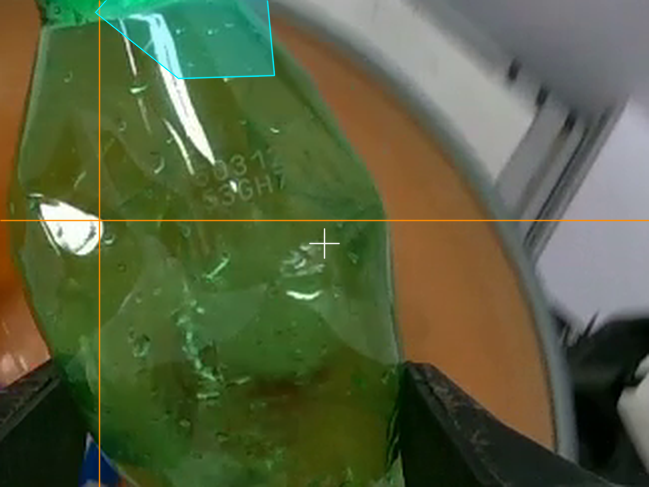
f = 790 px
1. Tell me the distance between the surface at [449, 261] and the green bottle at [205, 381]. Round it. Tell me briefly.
Close to 15 centimeters.
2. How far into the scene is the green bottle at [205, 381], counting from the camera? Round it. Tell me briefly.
Around 11 centimeters.
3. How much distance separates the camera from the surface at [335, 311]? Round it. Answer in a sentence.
I'd estimate 11 centimeters.
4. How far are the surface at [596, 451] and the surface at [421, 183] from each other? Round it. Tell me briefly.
Around 20 centimeters.
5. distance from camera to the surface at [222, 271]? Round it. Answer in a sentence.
It's roughly 11 centimeters from the lens.
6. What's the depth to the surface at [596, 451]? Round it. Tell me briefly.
Roughly 38 centimeters from the viewpoint.
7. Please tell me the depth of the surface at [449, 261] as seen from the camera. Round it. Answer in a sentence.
I'd estimate 25 centimeters.
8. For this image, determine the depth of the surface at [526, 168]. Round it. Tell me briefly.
Somewhere near 59 centimeters.
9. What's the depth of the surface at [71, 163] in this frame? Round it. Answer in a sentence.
The camera is 10 centimeters from the surface at [71, 163].
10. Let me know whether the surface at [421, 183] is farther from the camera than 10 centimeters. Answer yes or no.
yes
